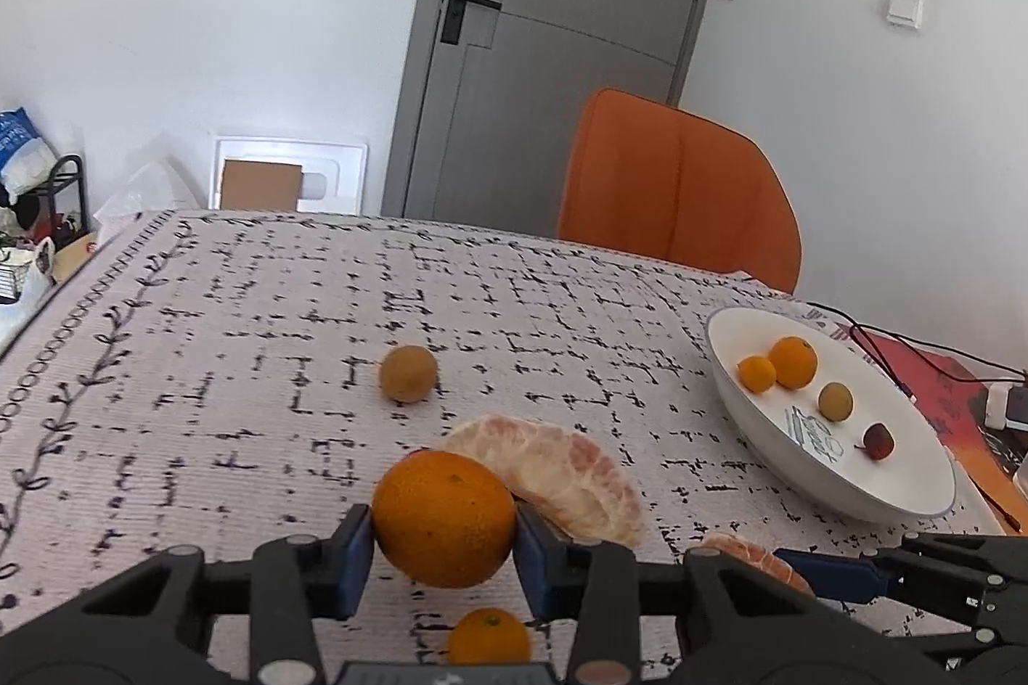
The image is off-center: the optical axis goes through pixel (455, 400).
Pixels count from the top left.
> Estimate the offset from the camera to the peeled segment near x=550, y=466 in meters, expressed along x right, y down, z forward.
0.041, 0.031, 0.211
